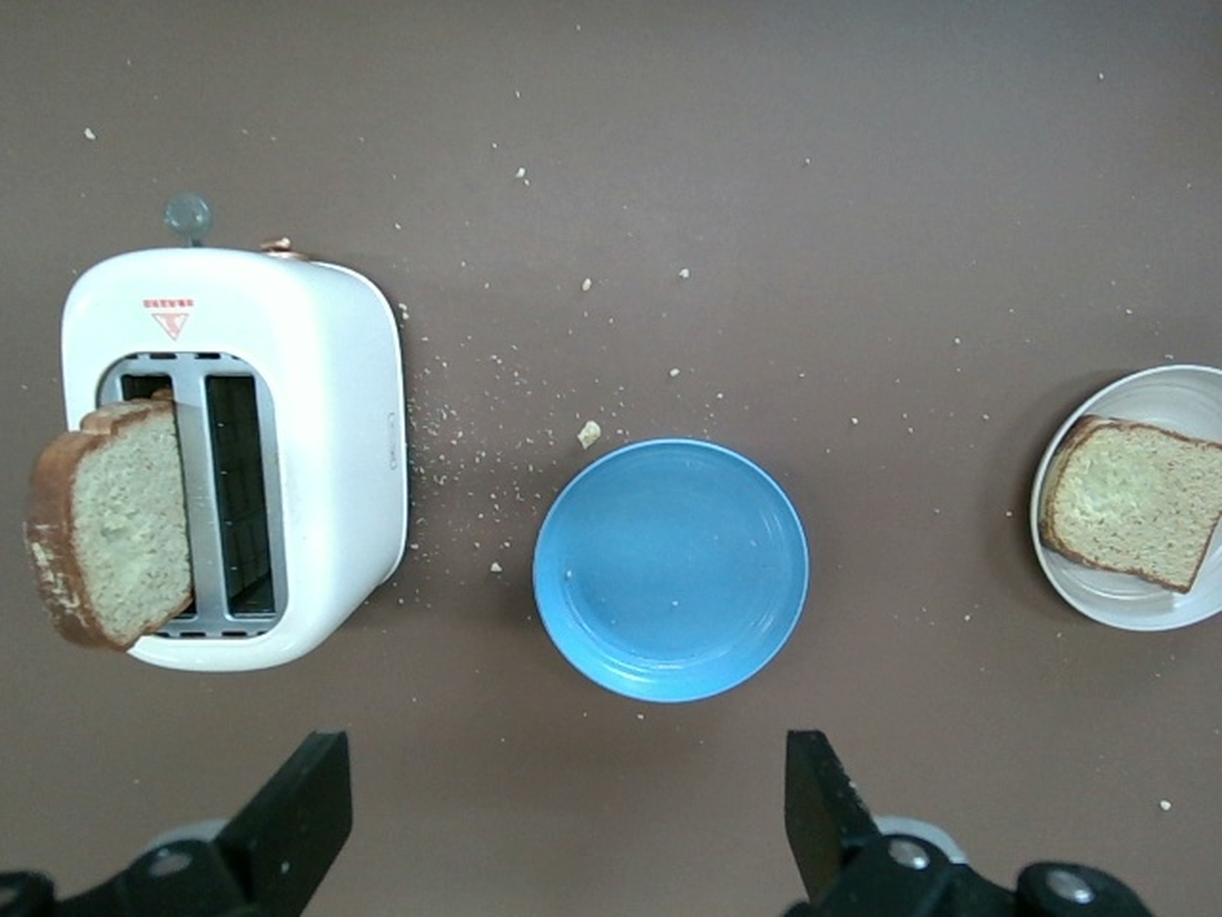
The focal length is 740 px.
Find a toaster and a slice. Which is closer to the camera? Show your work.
Toaster: pixel (273, 344), depth: about 35.9 cm
Slice: pixel (107, 553), depth: about 32.1 cm
Comparison: 32.1 < 35.9
Answer: slice
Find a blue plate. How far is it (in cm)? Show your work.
Pixel: (673, 564)
Endpoints: (535, 570), (808, 570)
Size in the image = 808 - 535 = 273 px
True size: about 19.7 cm
Distance from the camera = focal length * true size / size in the image = 740 * 19.7 / 273 = 53.4 cm
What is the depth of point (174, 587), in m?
0.37
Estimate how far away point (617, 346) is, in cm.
52.4
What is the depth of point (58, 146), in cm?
49.0
